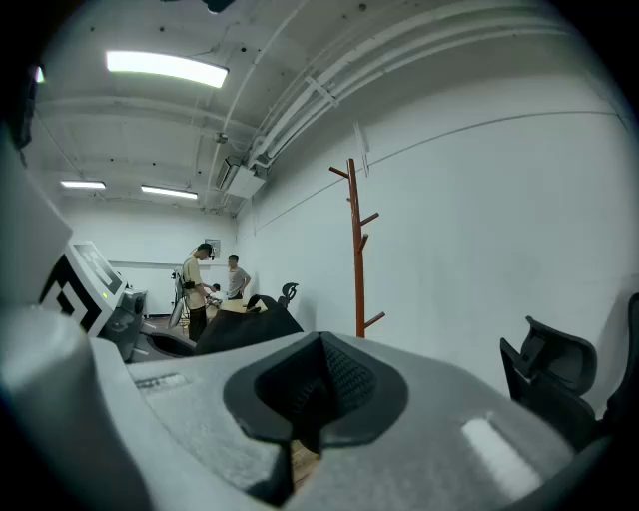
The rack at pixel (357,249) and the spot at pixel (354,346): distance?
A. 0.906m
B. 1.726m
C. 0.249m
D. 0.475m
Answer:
D
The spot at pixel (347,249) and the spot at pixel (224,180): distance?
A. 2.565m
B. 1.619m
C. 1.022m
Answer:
A
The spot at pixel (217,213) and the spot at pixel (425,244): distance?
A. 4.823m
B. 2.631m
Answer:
A
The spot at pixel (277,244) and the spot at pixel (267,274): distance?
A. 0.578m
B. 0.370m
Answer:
A
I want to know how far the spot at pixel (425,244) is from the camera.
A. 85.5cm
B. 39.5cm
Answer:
A
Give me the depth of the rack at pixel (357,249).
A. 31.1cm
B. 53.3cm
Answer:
B
